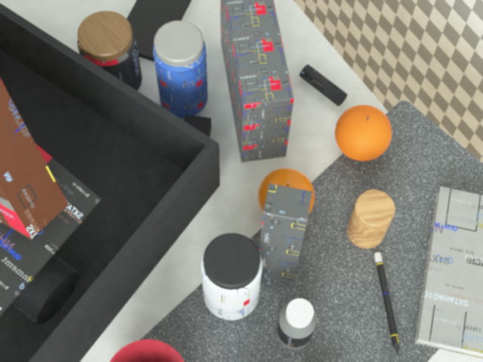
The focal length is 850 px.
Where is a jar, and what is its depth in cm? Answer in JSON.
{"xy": [111, 46], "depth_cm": 106.9}
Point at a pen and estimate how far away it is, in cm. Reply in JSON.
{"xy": [387, 302], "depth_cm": 104.7}
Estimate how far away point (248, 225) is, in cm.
109.8
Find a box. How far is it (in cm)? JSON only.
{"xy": [256, 78], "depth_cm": 101.1}
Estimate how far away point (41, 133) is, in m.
1.145
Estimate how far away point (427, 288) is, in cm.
104.2
